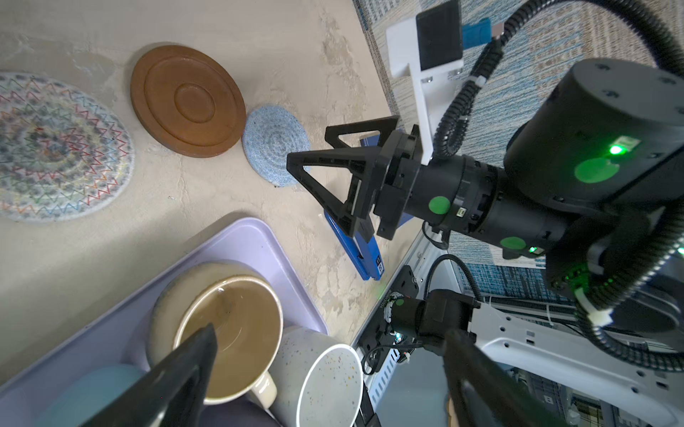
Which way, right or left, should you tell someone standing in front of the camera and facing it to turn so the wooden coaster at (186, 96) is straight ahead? Right.
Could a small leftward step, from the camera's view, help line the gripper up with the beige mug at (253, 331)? Yes.
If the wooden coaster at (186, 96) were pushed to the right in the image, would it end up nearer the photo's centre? Yes.
